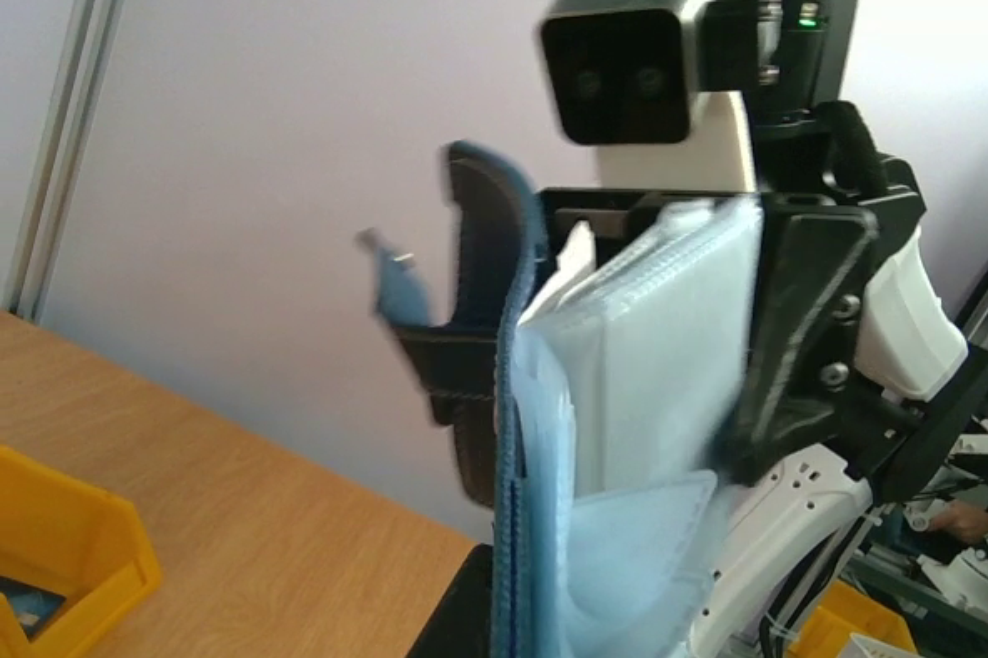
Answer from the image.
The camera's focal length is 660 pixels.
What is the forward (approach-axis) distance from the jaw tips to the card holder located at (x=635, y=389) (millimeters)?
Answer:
25 mm.
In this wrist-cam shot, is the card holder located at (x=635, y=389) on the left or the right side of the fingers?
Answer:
Right.
